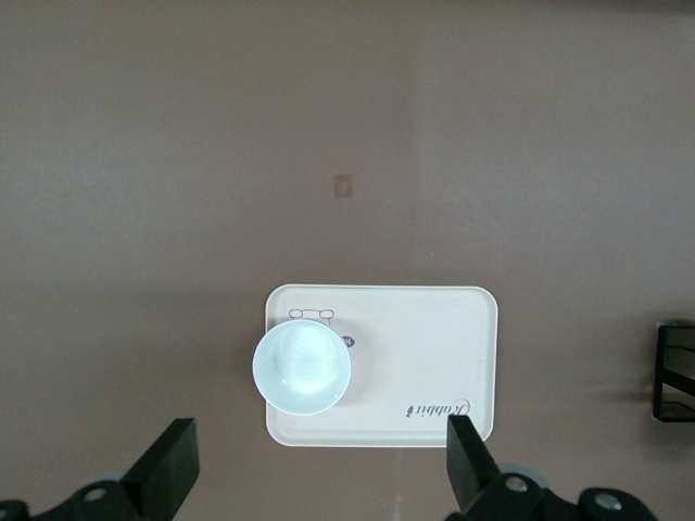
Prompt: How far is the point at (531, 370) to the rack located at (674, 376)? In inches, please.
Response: 7.0 inches

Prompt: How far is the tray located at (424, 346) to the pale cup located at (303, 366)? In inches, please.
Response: 6.4 inches

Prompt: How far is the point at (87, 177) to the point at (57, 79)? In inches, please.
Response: 5.1 inches

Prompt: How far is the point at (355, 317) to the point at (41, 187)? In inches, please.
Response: 17.7 inches

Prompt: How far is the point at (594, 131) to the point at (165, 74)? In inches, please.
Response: 22.2 inches

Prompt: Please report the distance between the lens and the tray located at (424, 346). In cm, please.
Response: 56.5 centimetres

